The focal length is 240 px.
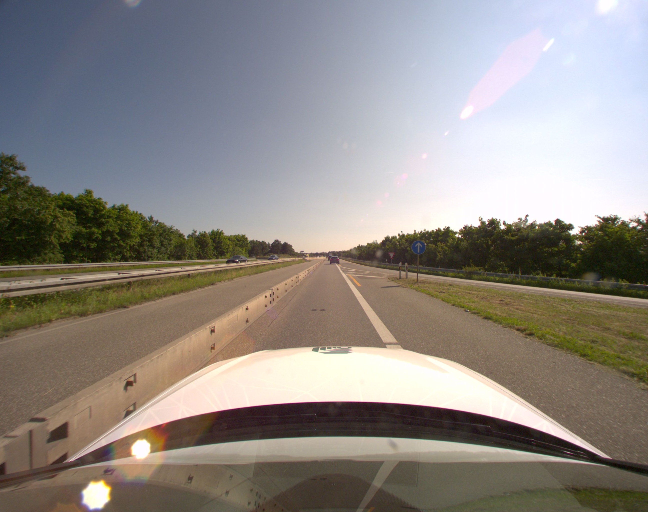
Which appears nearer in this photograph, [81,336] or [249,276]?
[81,336]

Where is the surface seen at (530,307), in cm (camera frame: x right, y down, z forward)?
(576, 149, 693)

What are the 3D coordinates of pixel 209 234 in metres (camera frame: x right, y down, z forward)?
(-30.28, -5.10, 61.71)

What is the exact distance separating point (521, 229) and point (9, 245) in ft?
169

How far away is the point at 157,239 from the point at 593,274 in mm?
47957

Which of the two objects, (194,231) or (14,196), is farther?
(194,231)

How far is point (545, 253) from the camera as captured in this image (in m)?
23.6

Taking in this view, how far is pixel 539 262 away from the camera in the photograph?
24.7 meters

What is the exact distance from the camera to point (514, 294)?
9.24m

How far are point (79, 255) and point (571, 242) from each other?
48.1 metres

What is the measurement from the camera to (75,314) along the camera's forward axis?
20.4ft

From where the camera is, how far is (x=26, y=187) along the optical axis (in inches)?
787

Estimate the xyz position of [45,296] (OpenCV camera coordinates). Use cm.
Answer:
(-777, 115, 665)

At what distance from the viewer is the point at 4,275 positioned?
15920 mm

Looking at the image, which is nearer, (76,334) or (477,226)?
(76,334)

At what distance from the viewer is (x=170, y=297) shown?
9.34 meters

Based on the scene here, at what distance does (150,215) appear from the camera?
62862 millimetres

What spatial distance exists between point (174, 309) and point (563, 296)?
44.7ft

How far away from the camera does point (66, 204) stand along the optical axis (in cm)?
2460

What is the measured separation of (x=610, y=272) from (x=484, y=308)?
59.7 ft

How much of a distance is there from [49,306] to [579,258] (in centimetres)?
2863

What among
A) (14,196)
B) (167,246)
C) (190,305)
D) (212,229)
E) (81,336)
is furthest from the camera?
(212,229)

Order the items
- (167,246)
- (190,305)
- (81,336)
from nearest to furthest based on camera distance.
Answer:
(81,336) → (190,305) → (167,246)
